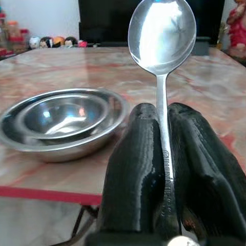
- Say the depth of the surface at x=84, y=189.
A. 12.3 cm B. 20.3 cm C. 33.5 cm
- B.
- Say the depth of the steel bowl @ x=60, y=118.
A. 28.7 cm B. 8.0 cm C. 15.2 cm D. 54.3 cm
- A.
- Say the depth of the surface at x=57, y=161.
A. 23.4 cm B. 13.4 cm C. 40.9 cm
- A.
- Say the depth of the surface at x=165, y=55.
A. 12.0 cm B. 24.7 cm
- A.
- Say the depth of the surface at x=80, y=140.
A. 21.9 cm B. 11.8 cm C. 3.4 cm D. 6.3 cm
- A.
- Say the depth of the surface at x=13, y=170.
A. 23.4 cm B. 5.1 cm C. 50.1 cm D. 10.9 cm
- A.
